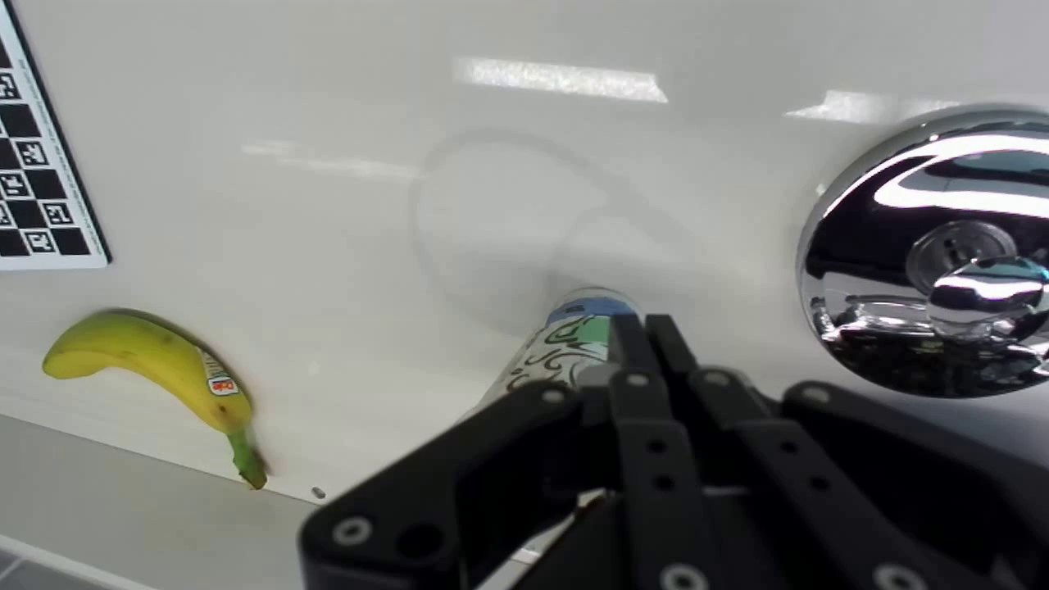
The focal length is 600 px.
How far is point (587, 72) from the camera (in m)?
0.272
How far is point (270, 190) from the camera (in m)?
0.357
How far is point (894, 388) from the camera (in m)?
0.288
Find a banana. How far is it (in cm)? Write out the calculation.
Location: (168, 364)
Opposite edges: (69, 327), (252, 428)
Span in pixels = √((252 − 69)² + (428 − 327)²) = 209 px
True span ≈ 15.1 cm
Depth = focal length × true span ÷ span in pixels = 600 × 15.1 ÷ 209 = 43.3 cm
